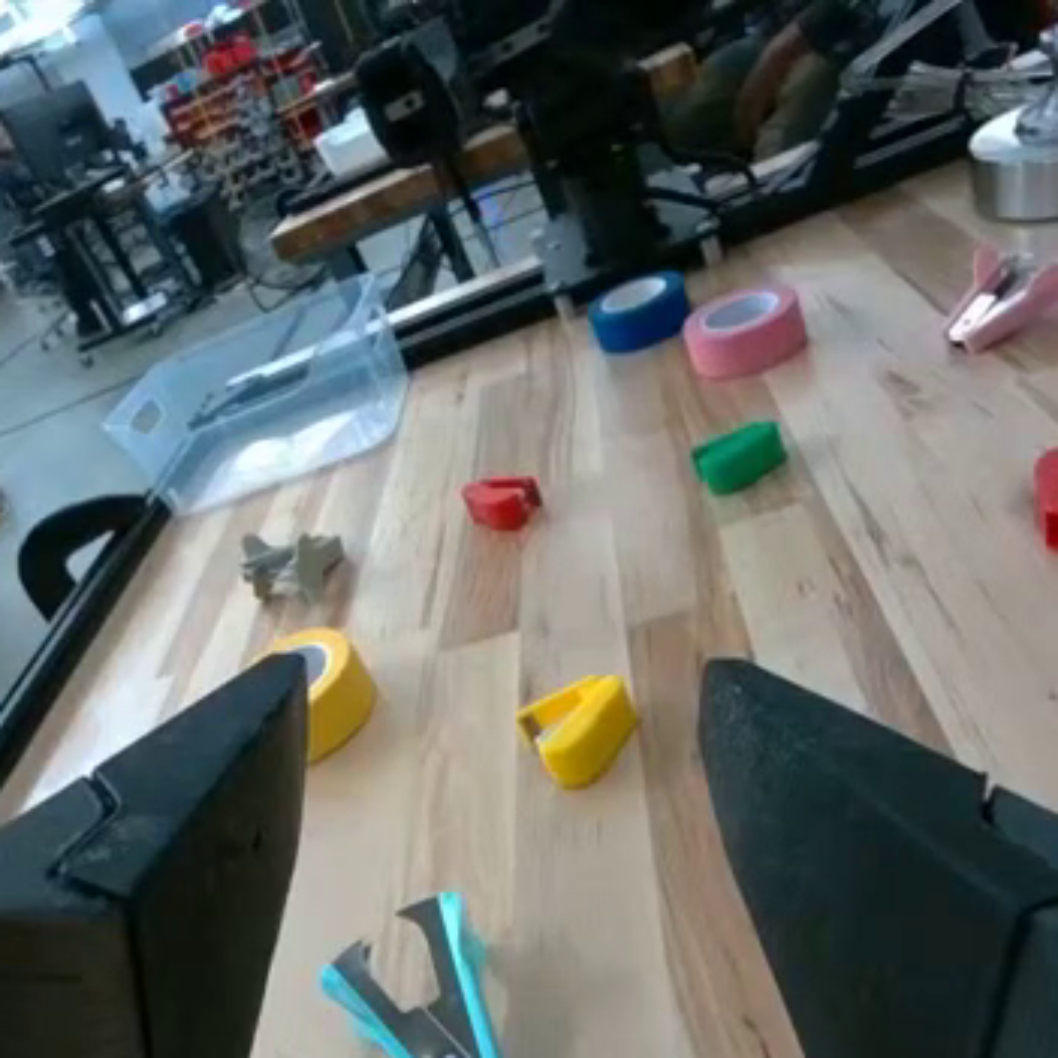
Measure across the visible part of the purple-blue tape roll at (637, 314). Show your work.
Actual size ≈ 6.0 cm
Edge pixels: (593, 332), (686, 295)
Size in the image = √((686 - 593)² + (332 - 295)²) = 100 px
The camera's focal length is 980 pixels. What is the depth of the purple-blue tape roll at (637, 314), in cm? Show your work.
Depth = focal length · actual size / size in the image = 980 · 6.0 / 100 = 58.8 cm
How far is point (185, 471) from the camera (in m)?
0.675
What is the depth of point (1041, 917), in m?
0.058
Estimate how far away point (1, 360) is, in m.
5.075
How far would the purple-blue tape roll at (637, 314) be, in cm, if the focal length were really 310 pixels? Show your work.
Depth = focal length · actual size / size in the image = 310 · 6.0 / 100 = 18.6 cm
